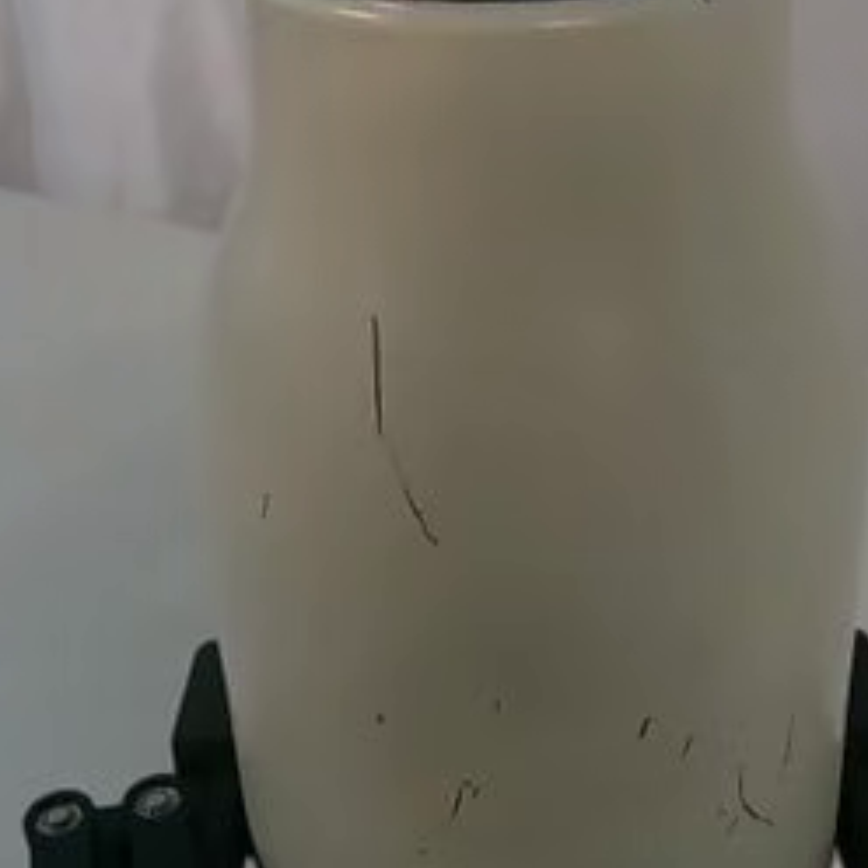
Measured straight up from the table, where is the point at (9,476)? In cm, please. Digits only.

0.0

